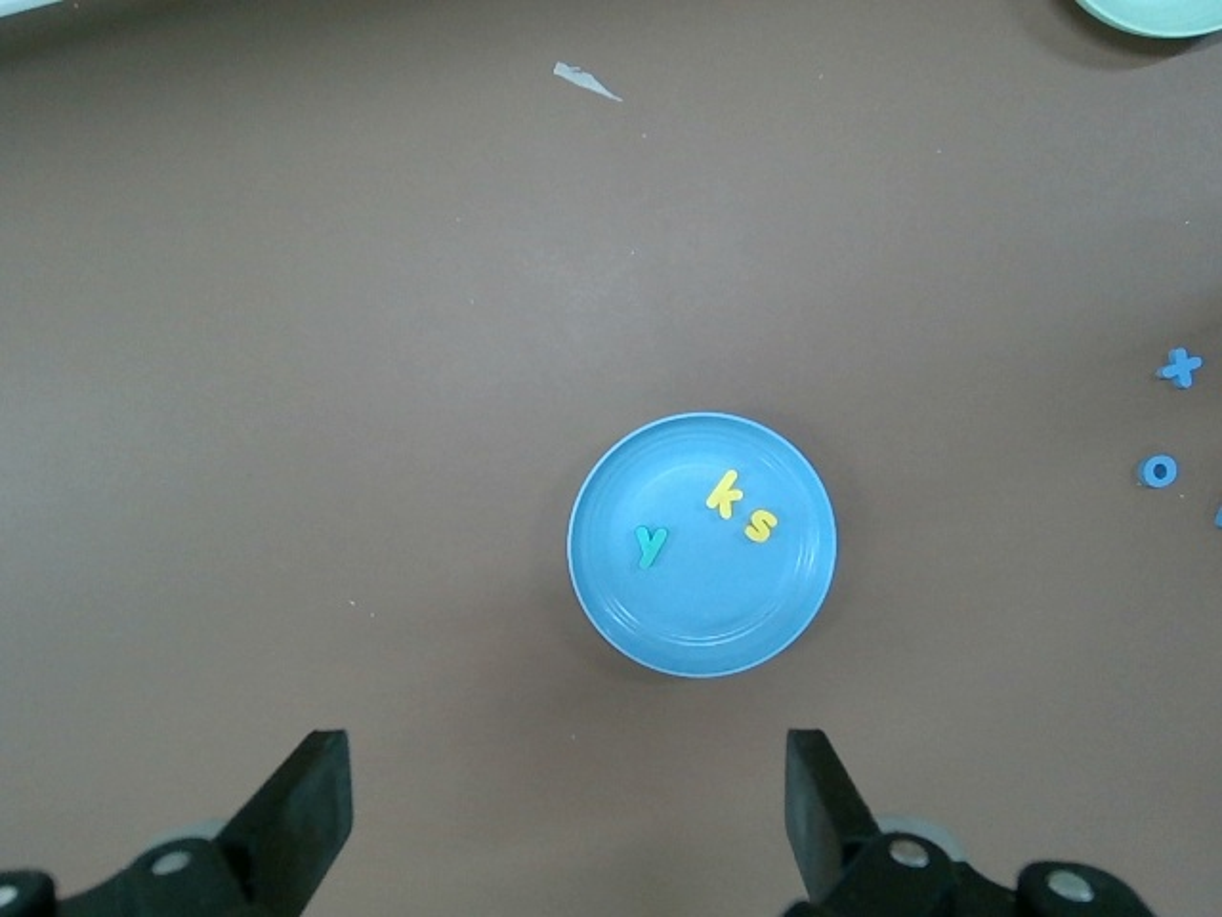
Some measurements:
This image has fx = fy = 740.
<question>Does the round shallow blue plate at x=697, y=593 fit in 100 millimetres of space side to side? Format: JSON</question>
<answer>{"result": false}</answer>
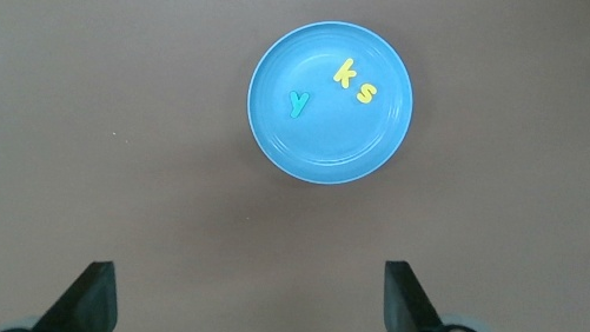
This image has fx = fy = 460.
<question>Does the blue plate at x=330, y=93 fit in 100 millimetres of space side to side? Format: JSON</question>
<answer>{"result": false}</answer>
